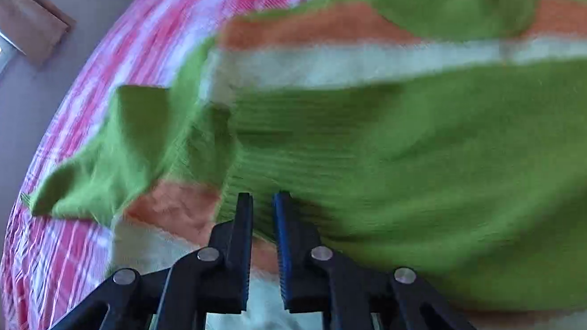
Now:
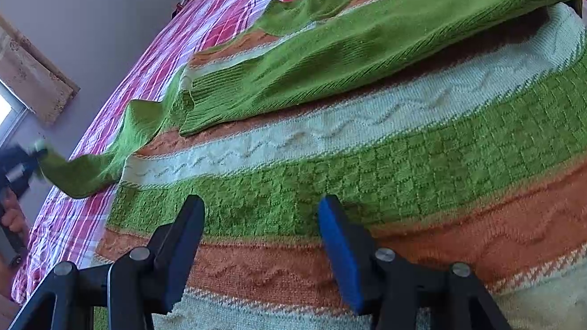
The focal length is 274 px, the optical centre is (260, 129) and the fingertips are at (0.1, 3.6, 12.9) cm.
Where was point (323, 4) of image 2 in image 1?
[496, 1]
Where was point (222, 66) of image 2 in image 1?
[298, 76]
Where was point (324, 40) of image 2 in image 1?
[554, 121]
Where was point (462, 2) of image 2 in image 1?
out of view
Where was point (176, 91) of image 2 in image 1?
[196, 92]
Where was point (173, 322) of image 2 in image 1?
out of view
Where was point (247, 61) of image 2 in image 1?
[360, 88]
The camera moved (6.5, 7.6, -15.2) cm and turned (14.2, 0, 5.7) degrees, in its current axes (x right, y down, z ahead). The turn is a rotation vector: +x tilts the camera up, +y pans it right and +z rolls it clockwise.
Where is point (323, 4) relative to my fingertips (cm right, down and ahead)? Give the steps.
Match in image 1: (496, 1)
Lens distortion: too large to triangulate
Depth by eye ≈ 27.9 cm
Right of the camera ≈ 7.0 cm
Down from the camera ≈ -14.0 cm
Offset = (right, down, depth) − fingertips = (7.0, -14.0, 27.9) − (0.1, 3.6, 12.9) = (6.9, -17.6, 15.0) cm
Is that point where the fingertips would close? no
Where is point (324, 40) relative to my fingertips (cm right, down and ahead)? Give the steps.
Match in image 1: (554, 121)
Lens distortion: too large to triangulate
Depth by eye ≈ 20.7 cm
Right of the camera ≈ 5.1 cm
Down from the camera ≈ -7.1 cm
Offset = (right, down, depth) − fingertips = (5.1, -7.1, 20.7) − (0.1, 3.6, 12.9) = (5.0, -10.7, 7.8) cm
Is that point where the fingertips would close? no
